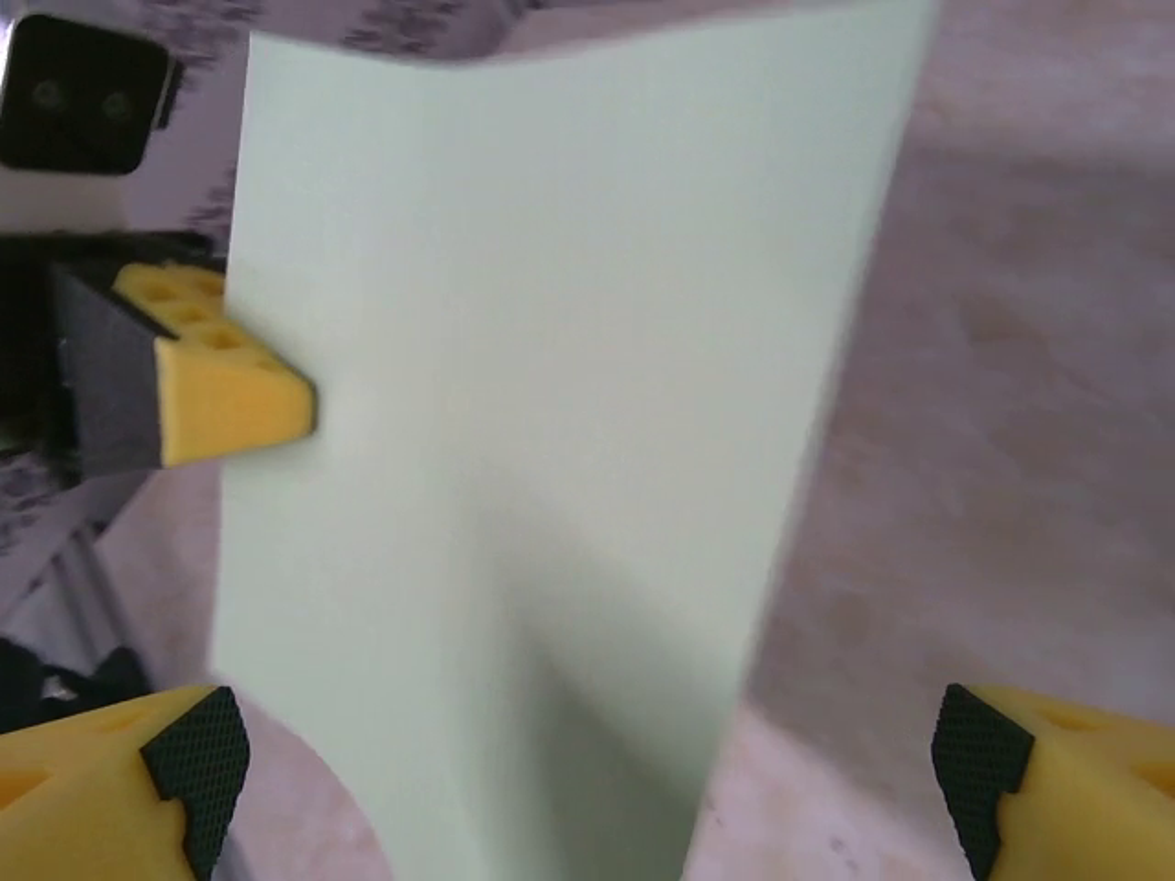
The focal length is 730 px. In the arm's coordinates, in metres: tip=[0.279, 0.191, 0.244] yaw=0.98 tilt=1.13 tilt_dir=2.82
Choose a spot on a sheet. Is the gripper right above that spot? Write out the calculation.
Sheet: pixel (551, 404)
Going straight down, the gripper lands at: (900, 863)
Gap right in the picture ≈ -0.016 m
Gap up in the picture ≈ 0.067 m
Picture right, in the arm's axes = (cos(yaw), sin(yaw)) = (cos(0.98), sin(0.98)) = (0.557, 0.830)
Picture up, in the arm's axes = (-sin(yaw), cos(yaw)) = (-0.830, 0.557)
Move = gap right · picture right + gap up · picture up = -0.016 · (0.557, 0.830) + 0.067 · (-0.830, 0.557) = (-0.065, 0.024) m
Target = tip + move = (0.279, 0.191) + (-0.065, 0.024) = (0.214, 0.215) m
Length of the move = √((-0.065)² + 0.024²) = 0.069 m
Lined up (within 0.02 m)? 0.069 ≥ 0.02, so no
